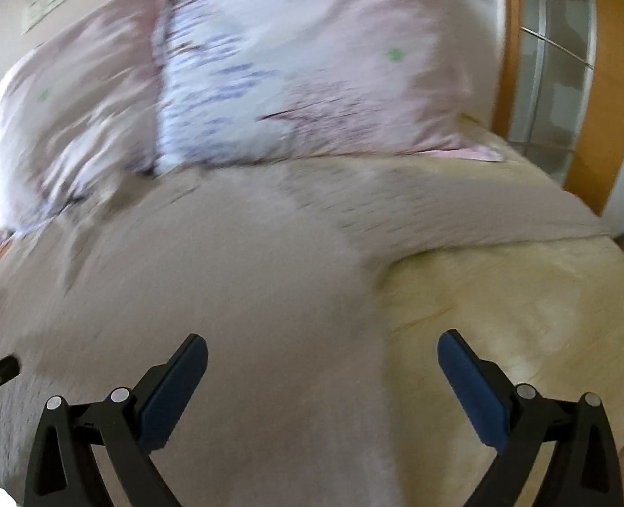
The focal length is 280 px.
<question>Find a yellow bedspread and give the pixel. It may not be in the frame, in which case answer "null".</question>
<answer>x=527, y=314</answer>
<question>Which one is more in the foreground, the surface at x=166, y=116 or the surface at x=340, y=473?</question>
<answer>the surface at x=340, y=473</answer>
